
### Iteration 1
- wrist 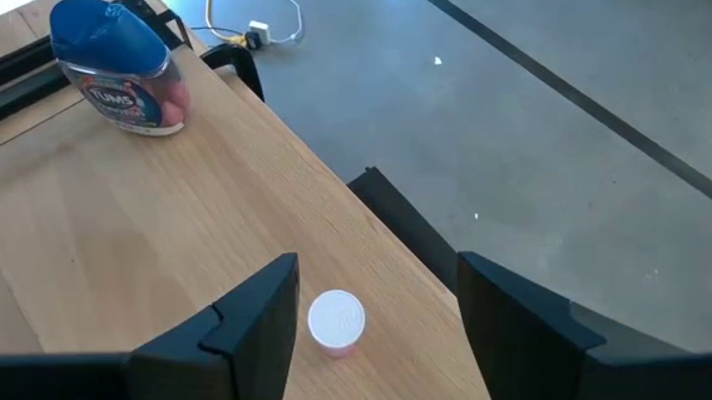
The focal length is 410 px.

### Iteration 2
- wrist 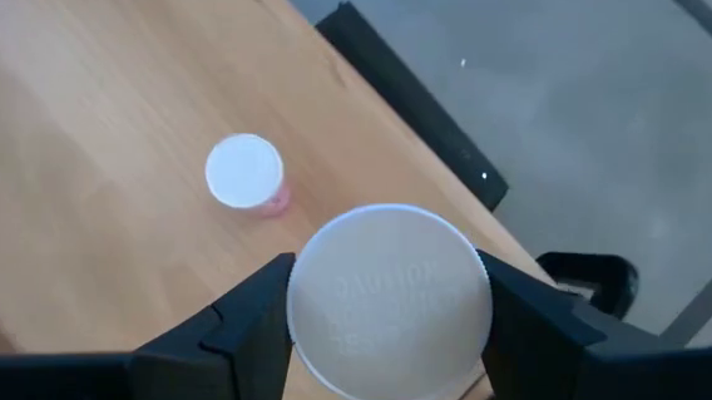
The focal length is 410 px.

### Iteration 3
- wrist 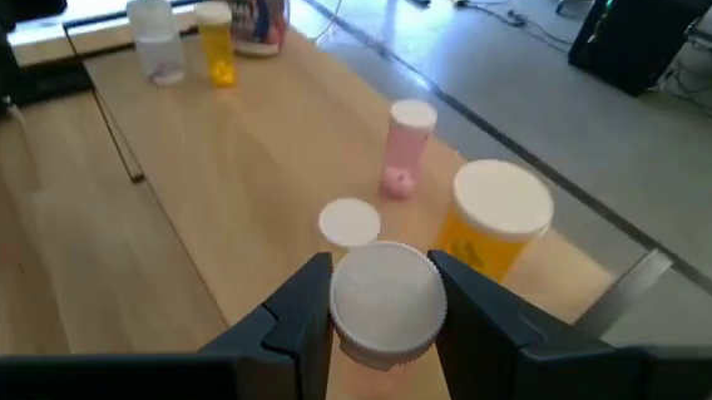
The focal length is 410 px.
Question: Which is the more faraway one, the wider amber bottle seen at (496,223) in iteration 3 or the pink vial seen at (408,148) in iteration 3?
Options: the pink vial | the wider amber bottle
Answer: the pink vial

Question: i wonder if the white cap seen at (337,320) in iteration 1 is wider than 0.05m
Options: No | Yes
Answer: No

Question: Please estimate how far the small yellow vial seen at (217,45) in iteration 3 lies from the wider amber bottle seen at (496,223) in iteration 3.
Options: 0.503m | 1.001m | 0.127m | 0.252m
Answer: 0.252m

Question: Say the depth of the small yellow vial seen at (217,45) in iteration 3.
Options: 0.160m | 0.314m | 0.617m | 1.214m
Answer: 0.314m

